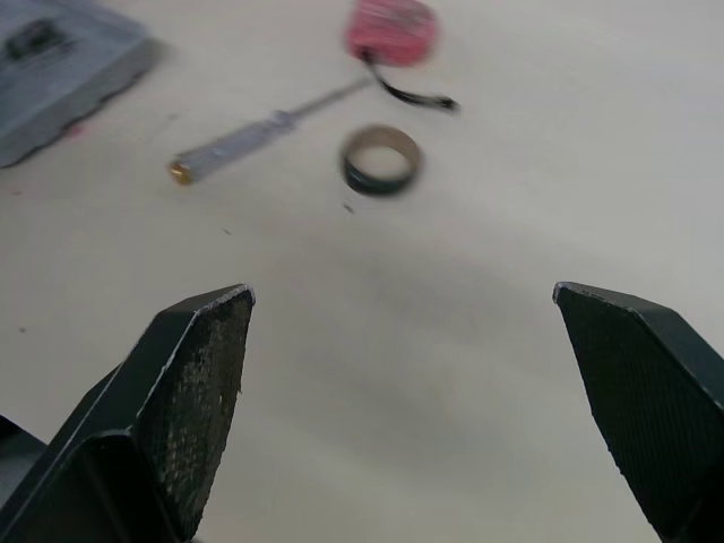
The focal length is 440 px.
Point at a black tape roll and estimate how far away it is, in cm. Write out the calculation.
Pixel: (373, 136)
Endpoints: (342, 160), (421, 160)
Size in pixels = 421 − 342 = 79 px
Actual size ≈ 4.4 cm
Depth = focal length × actual size ÷ size in pixels = 440 × 4.4 ÷ 79 = 24.5 cm
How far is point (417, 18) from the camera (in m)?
0.289
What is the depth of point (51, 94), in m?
0.230
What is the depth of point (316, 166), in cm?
24.0
